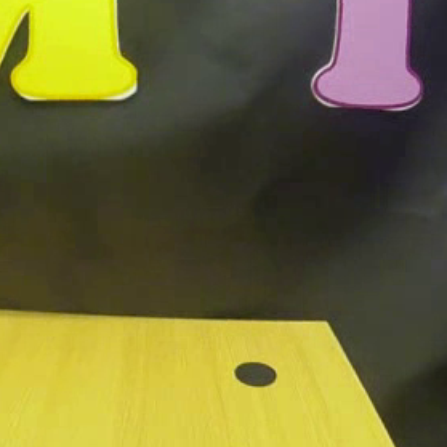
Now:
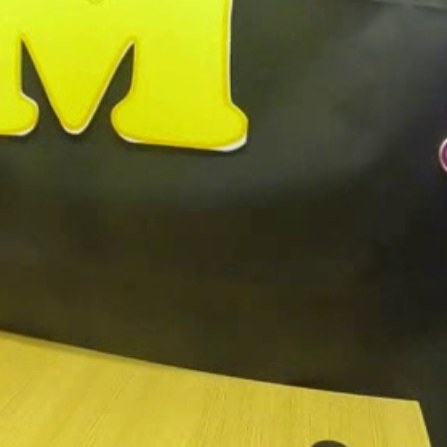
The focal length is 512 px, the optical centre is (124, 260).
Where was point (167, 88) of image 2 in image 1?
[61, 49]
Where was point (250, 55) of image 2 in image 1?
[135, 14]
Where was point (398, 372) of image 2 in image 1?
[302, 293]
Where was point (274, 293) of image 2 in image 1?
[176, 230]
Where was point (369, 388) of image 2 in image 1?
[277, 313]
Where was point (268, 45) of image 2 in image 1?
[151, 4]
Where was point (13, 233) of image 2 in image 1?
out of view
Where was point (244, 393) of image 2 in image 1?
[162, 330]
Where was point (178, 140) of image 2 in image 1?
[75, 93]
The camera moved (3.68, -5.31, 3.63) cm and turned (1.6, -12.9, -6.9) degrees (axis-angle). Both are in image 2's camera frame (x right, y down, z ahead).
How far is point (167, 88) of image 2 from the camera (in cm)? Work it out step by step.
In image 1: (61, 49)
Lens distortion: too large to triangulate
Depth by eye ≈ 51.1 cm
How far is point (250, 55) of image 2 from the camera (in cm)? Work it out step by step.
In image 1: (135, 14)
Lens distortion: too large to triangulate
Depth by eye ≈ 47.0 cm
